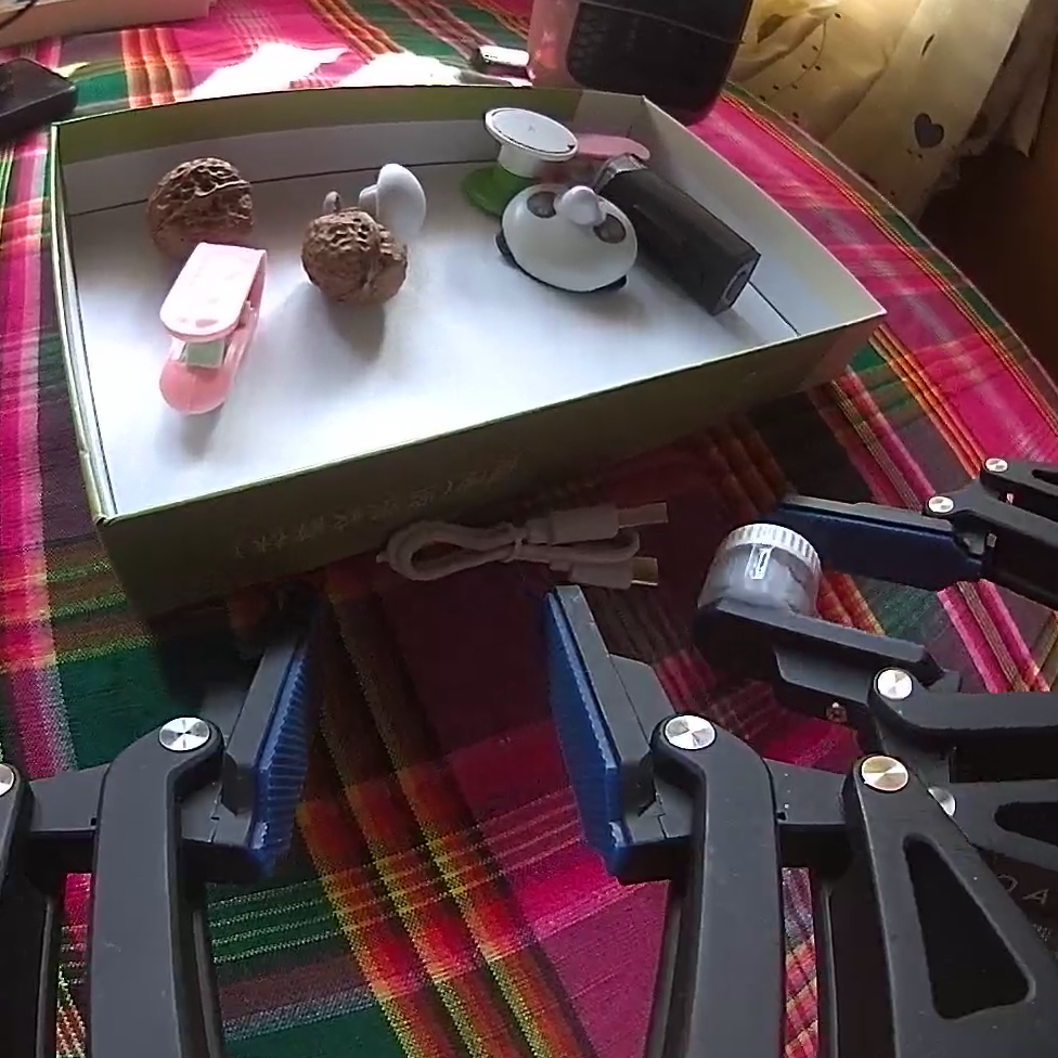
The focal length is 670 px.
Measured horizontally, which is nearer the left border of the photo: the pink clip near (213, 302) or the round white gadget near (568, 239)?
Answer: the pink clip
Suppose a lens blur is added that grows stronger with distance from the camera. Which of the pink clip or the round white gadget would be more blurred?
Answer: the round white gadget
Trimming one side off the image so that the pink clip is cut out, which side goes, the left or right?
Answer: left
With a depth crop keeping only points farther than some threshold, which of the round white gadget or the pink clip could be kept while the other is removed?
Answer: the round white gadget
